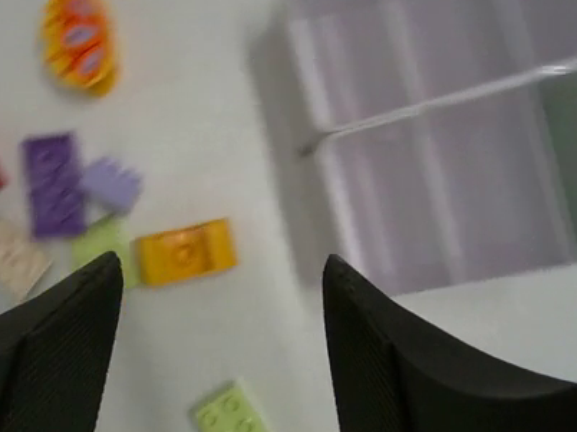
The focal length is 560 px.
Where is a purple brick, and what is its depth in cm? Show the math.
Position in the image: (50, 157)
Endpoints: (48, 135), (61, 236)
Span in pixels = sqrt((61 - 48)^2 + (236 - 135)^2) = 102 px
Actual span ≈ 6.3 cm
Distance from the camera = focal length * actual span / span in pixels = 560 * 6.3 / 102 = 34.6 cm
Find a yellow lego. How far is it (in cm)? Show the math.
Position in the image: (197, 250)
Endpoints: (140, 264), (231, 243)
Span in pixels = sqrt((231 - 140)^2 + (264 - 243)^2) = 93 px
Actual span ≈ 5.7 cm
Distance from the camera = focal length * actual span / span in pixels = 560 * 5.7 / 93 = 34.3 cm
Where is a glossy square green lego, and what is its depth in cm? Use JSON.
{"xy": [230, 422], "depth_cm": 34.4}
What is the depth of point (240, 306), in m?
0.367
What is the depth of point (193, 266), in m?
0.352
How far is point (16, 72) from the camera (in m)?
0.366
